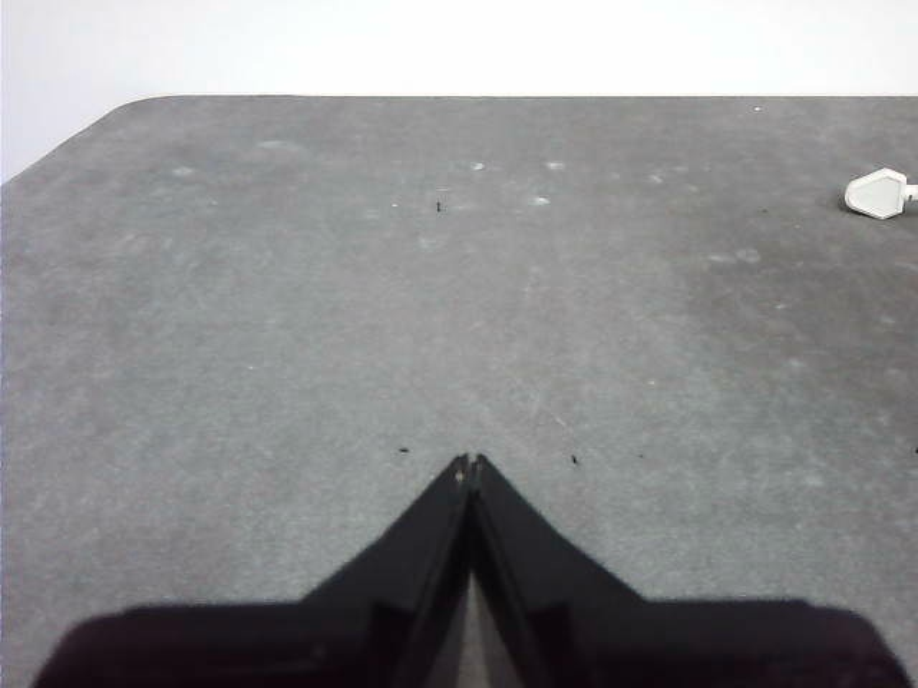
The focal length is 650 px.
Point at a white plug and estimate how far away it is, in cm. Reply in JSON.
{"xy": [878, 194], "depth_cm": 44.8}
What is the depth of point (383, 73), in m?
0.673
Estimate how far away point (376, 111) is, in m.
0.647
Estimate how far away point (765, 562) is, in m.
0.232
